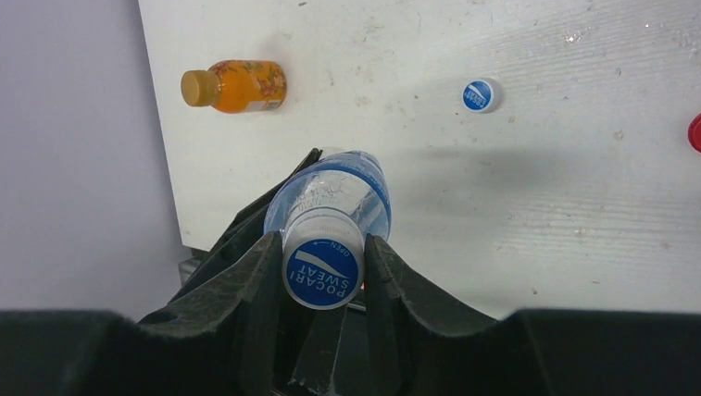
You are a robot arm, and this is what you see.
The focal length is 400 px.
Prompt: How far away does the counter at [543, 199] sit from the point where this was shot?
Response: 35.0 cm

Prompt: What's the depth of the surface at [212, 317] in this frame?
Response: 7.1 cm

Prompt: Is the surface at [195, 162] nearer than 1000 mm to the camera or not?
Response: yes

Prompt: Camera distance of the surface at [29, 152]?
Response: 58.8 cm

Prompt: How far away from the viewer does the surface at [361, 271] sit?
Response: 13.1 cm

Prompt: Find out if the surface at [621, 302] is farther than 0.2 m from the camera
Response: yes

